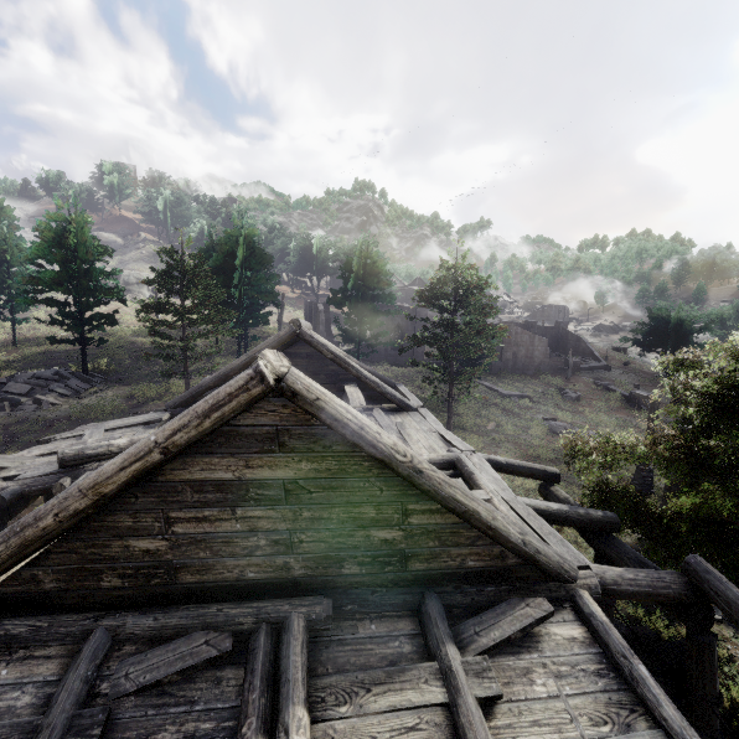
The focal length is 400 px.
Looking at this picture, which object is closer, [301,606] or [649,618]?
[301,606]

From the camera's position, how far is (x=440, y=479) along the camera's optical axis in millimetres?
5316

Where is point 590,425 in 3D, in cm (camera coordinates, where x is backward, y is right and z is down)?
(-3171, 1762, 450)

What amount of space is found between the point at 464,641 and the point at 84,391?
26.9m

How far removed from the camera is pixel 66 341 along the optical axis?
2464cm

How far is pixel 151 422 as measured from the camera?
11.9 m

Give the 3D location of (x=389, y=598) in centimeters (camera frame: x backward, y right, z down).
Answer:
(-540, 28, 310)

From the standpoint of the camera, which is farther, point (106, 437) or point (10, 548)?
point (106, 437)

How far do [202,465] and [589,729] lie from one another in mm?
5173

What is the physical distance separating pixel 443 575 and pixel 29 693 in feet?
15.8

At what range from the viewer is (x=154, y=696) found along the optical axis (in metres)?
4.19

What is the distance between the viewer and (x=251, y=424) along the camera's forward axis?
4.80 metres

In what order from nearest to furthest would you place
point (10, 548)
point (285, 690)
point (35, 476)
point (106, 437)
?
point (285, 690)
point (10, 548)
point (35, 476)
point (106, 437)

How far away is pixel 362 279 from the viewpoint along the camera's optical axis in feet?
102

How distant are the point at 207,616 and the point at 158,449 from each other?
2170 millimetres

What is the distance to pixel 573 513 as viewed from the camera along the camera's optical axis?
8.44 meters

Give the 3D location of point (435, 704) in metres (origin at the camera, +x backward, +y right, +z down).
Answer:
(-4.31, 0.72, 3.62)

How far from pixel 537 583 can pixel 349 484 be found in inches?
127

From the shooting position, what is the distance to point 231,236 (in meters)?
31.3

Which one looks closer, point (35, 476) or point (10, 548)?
point (10, 548)

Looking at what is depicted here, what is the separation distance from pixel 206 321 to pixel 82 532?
21484mm

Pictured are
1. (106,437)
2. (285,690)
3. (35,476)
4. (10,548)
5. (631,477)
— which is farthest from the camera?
(631,477)

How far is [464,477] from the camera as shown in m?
9.64
